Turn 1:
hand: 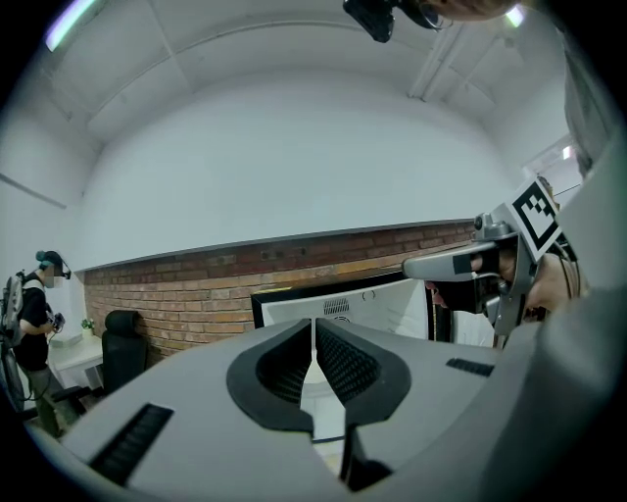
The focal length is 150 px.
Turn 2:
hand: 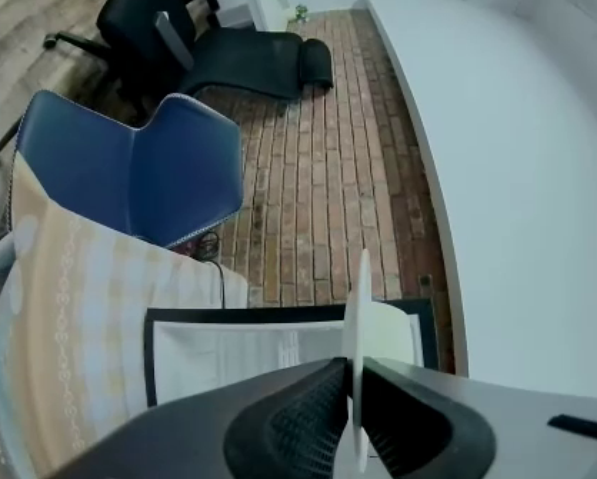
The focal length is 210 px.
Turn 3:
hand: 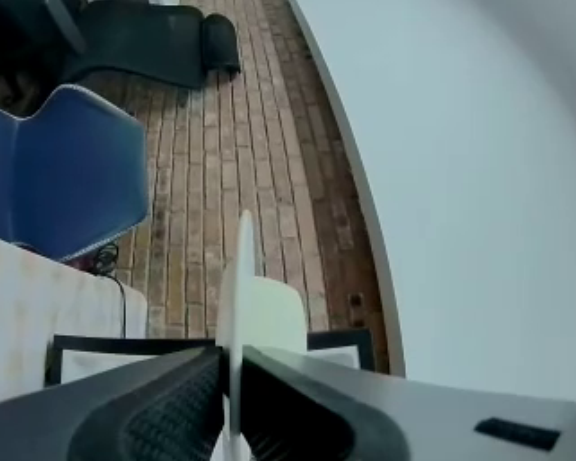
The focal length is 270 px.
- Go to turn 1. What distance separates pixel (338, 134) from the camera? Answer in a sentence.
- Relative to the camera, pixel (338, 134) sits at a depth of 710 mm.
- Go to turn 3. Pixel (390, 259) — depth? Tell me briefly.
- Pixel (390, 259) is at a depth of 698 mm.
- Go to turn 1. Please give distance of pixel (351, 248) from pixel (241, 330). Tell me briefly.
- Between pixel (351, 248) and pixel (241, 330), the distance is 698 mm.
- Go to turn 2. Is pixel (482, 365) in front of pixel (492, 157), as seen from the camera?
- yep
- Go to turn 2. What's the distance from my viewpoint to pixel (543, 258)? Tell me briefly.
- Along the camera's viewing axis, pixel (543, 258) is 398 mm out.
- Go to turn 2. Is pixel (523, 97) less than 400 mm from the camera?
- nope
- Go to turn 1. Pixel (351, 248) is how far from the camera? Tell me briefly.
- The camera's distance to pixel (351, 248) comes out to 746 mm.
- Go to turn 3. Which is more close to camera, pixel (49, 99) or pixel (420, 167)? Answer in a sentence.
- Looking at pixel (49, 99) and pixel (420, 167), what sits nearer the lens is pixel (49, 99).
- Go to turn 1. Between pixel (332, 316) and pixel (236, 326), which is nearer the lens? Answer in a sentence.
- In the comparison between pixel (236, 326) and pixel (332, 316), the closer to the camera is pixel (332, 316).
